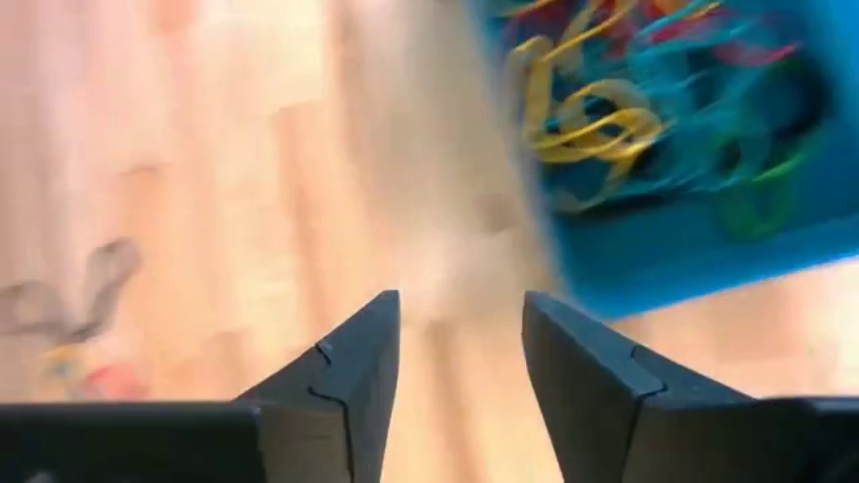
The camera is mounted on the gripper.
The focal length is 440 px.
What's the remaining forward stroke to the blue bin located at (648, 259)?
Approx. 12.2 cm.

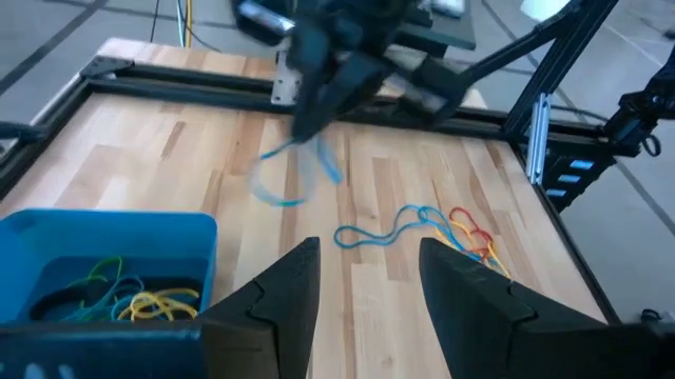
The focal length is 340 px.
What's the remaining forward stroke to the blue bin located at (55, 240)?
Approx. 20.6 cm.

